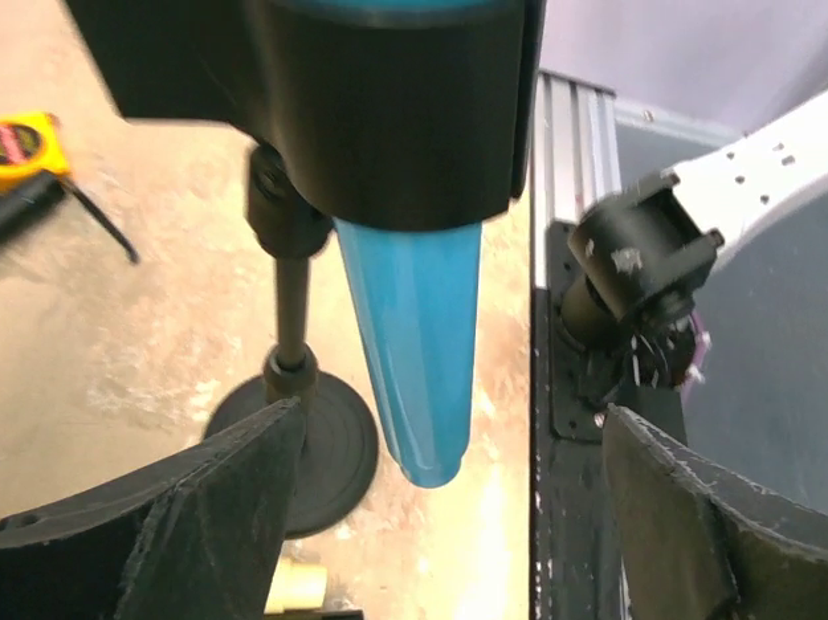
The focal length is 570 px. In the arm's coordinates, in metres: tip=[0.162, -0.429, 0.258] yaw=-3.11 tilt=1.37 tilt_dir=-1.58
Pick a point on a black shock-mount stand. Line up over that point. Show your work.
Black shock-mount stand: pixel (337, 464)
Where the gripper would land: (379, 555)
Error right in the image ≈ -0.033 m
Error up in the image ≈ 0.054 m
Image right, in the arm's axes = (cos(yaw), sin(yaw)) = (cos(-3.11), sin(-3.11)) = (-1.000, -0.032)
Image up, in the arm's axes = (-sin(yaw), cos(yaw)) = (0.032, -1.000)
Move = error right * image right + error up * image up = -0.033 * (-1.000, -0.032) + 0.054 * (0.032, -1.000) = (0.035, -0.053) m
Target = tip + move = (0.162, -0.429) + (0.035, -0.053) = (0.197, -0.482) m
Distance to move = sqrt(0.035^2 + (-0.053)^2) = 0.064 m
Lined up to begin with (within 0.02 m)? 0.064 >= 0.02, so no
